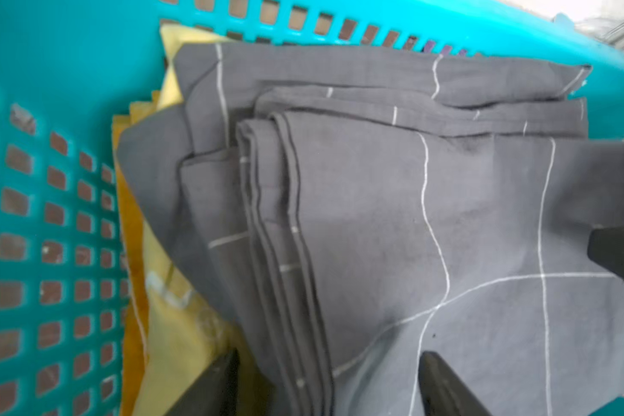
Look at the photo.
How far left or right should I steer the arm to line up with the pillowcase near <406, 225>?
Right by 1.2 inches.
Give the up/down error between the gripper's forward axis and the pillowcase near <406, 225>, measured in the wrist camera view.
Up by 1.3 inches.
Would moving the gripper 0.7 inches in its pointing direction leave it still before the pillowcase near <406, 225>? Write 1 for yes and 0 for no.
1
